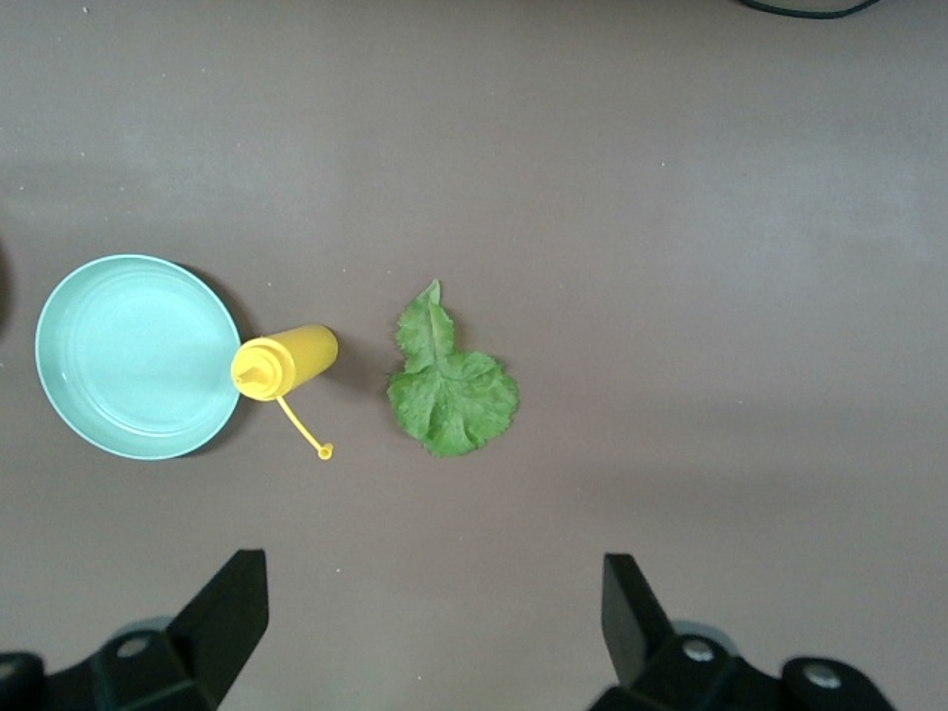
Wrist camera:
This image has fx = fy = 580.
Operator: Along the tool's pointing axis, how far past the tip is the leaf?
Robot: 398 mm
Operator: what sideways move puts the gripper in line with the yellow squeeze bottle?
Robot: Left 134 mm
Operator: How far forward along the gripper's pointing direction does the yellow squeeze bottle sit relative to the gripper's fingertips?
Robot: 259 mm
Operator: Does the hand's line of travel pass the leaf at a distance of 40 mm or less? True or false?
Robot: True
